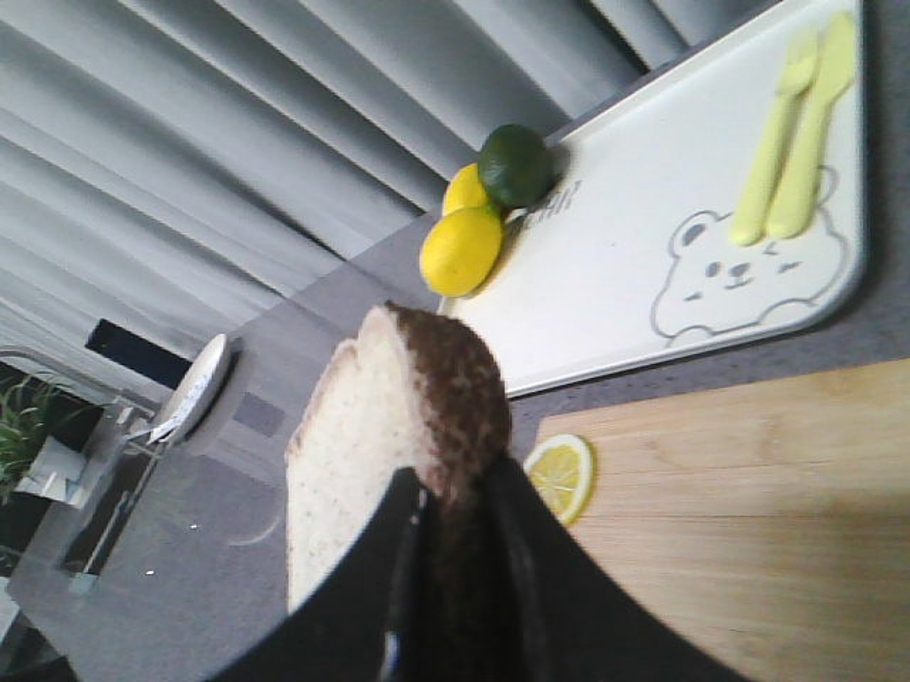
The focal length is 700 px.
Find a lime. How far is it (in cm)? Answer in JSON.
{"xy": [516, 159], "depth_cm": 59.0}
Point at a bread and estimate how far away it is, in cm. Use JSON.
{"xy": [408, 394], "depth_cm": 11.1}
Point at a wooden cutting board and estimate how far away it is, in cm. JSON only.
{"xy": [747, 510], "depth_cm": 29.0}
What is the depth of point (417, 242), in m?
0.82
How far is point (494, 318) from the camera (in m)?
0.57
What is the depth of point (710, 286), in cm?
39.4
